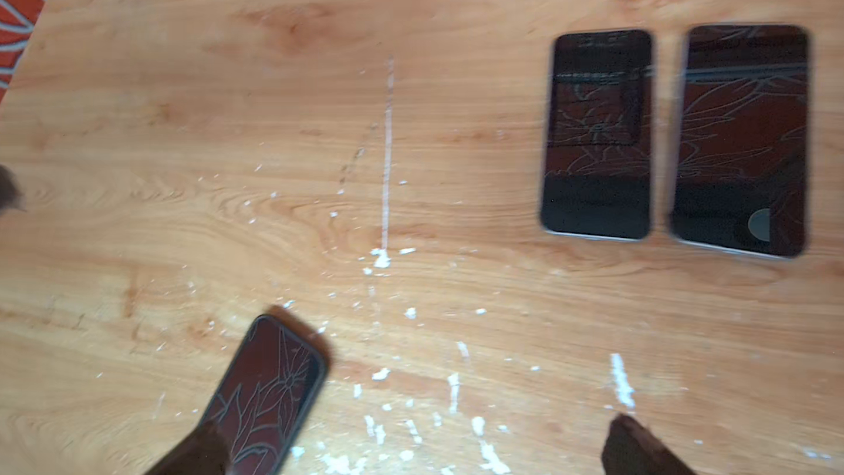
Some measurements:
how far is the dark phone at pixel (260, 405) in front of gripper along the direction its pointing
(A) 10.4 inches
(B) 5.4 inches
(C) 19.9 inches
B
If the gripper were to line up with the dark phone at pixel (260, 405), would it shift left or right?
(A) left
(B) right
A
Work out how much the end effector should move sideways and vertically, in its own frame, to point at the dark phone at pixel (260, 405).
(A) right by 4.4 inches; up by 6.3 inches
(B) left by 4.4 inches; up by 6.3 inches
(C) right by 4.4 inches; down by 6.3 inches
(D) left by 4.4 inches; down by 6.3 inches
D
